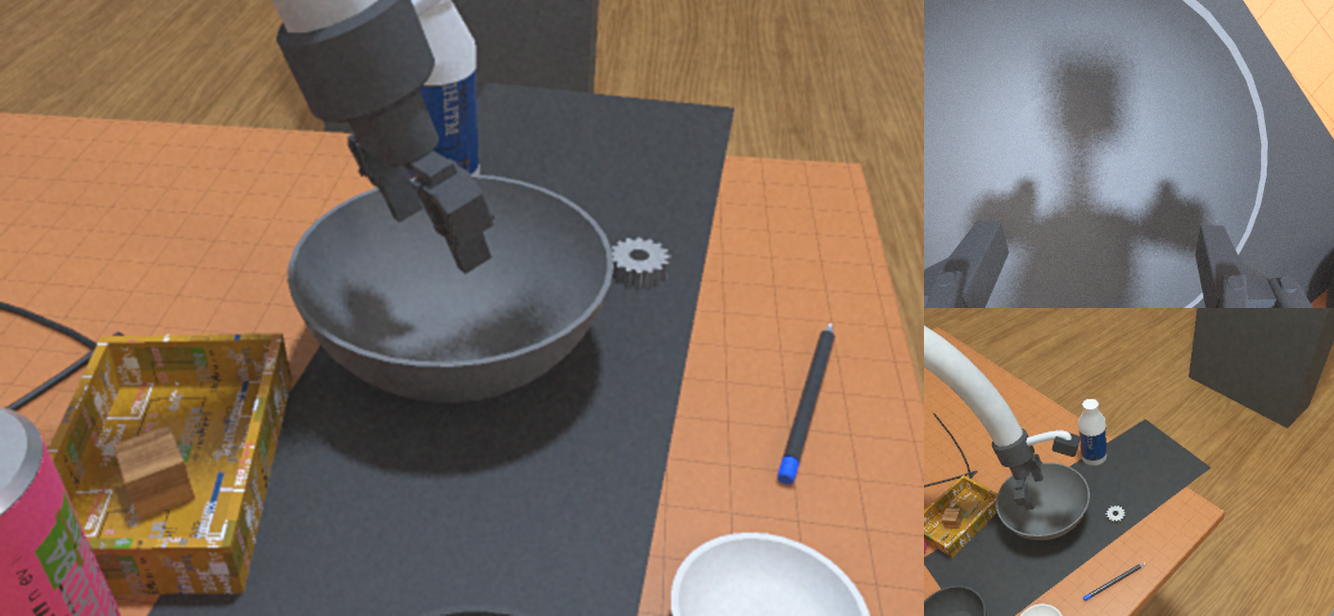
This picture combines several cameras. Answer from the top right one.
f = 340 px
1. The bowl @ (1049, 141) — depth, in cm? Answer in a sentence.
From the look of it, the bowl @ (1049, 141) is 19.0 cm from the camera.
2. How much is the distance from the spot at pixel (962, 50) to the bowl @ (1049, 141), in cm? Answer in a sentence.
Measured point to point, the spot at pixel (962, 50) and the bowl @ (1049, 141) are 6.1 cm apart.
3. How far away from the viewer does the spot at pixel (1033, 293) sit, in cm? Answer in a sentence.
The estimated depth of the spot at pixel (1033, 293) from the camera is 17.9 cm.
4. Give the depth of the spot at pixel (1060, 166) relative to the camera. [cm] Answer in a sentence.
Seen from the camera, the spot at pixel (1060, 166) lies at a depth of 19.4 cm.
5. Next, the distance between the spot at pixel (1290, 142) and the spot at pixel (1033, 293). [cm] Answer in a sentence.
The spot at pixel (1033, 293) lies at a distance from the spot at pixel (1290, 142) of about 18.4 cm.
6. Identify whichever of the spot at pixel (992, 208) and the spot at pixel (1290, 142) lies farther from the camera. Answer in a sentence.
Between the spot at pixel (992, 208) and the spot at pixel (1290, 142), the object deeper in the scene is the spot at pixel (1290, 142).
7. What's the depth of the spot at pixel (934, 31) in this frame, in cm? Answer in a sentence.
From the look of it, the spot at pixel (934, 31) is 13.4 cm from the camera.
8. The spot at pixel (1065, 168) further away than the spot at pixel (962, 50)? (yes/no)
Yes
